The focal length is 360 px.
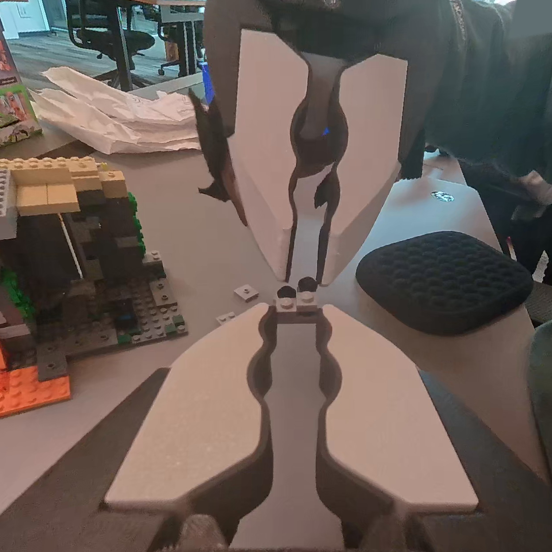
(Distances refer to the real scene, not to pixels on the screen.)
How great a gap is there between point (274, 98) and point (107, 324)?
20.4 cm

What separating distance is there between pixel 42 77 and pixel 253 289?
4272 mm

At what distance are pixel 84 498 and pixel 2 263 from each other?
0.222 metres

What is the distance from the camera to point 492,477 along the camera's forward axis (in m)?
0.059

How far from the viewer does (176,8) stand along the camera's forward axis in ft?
10.675

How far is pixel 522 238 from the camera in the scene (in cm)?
100.2

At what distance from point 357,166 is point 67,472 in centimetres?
13.2

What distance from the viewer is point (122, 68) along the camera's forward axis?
10.023 feet

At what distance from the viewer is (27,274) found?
28.2 centimetres

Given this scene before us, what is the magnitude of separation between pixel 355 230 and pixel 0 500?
214mm

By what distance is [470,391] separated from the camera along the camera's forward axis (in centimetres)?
24.9

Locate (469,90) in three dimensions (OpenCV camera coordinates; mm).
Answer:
(143, -132, 279)

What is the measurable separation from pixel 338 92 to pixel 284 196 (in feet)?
0.153

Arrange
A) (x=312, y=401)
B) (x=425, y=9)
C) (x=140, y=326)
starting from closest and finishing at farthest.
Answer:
1. (x=425, y=9)
2. (x=312, y=401)
3. (x=140, y=326)

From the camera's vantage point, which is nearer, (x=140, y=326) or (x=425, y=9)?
(x=425, y=9)

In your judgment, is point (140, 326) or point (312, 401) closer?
point (312, 401)

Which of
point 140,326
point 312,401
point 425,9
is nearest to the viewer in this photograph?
point 425,9

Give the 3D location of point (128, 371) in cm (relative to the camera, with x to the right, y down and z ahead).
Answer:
(-10.0, 6.8, 24.2)

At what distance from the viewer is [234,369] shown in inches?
3.59

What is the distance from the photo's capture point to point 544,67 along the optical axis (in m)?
0.287

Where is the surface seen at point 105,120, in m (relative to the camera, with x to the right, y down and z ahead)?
(-0.237, -0.209, 0.567)

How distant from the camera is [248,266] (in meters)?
0.359
